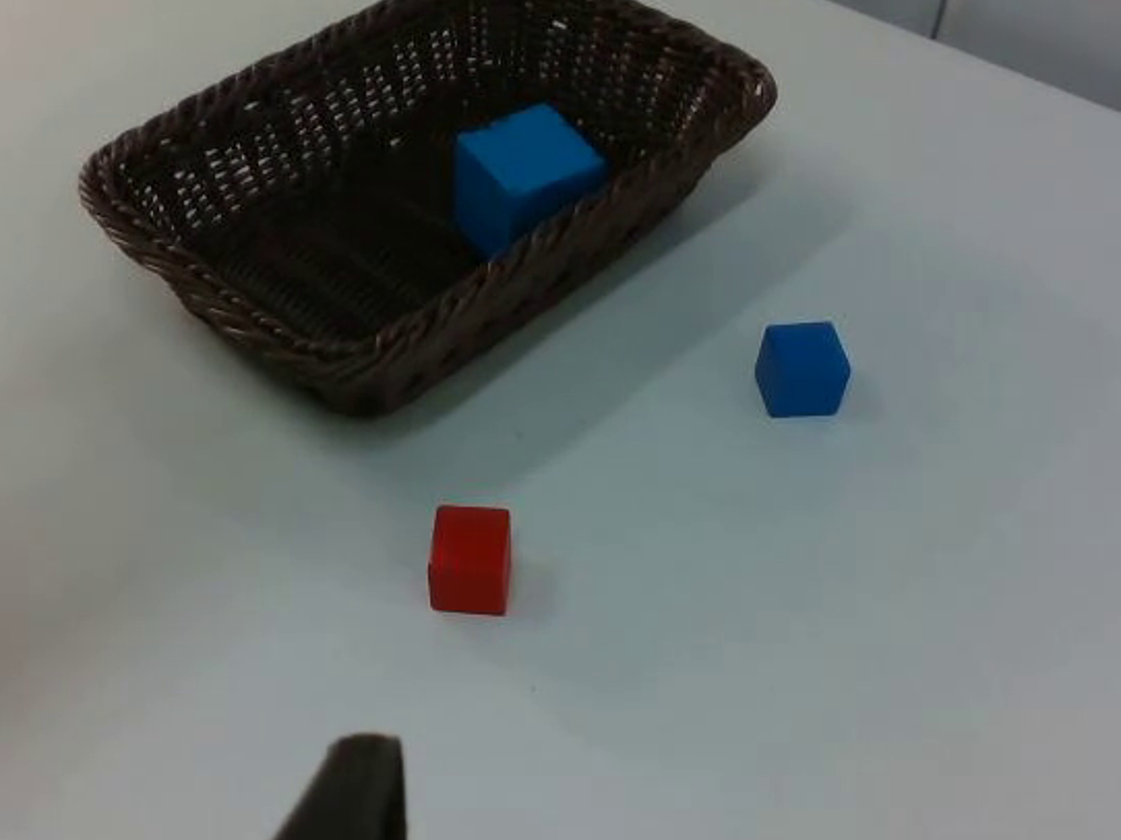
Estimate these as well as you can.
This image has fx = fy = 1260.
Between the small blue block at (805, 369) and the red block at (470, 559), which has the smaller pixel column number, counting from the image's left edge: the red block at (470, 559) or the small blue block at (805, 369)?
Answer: the red block
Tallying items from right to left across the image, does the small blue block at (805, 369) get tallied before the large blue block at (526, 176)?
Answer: yes
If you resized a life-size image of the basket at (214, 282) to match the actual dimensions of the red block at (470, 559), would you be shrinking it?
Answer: yes
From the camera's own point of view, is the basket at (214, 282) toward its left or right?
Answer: left
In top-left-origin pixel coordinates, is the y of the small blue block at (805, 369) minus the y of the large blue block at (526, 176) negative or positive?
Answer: positive
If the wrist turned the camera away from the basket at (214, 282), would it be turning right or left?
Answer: right
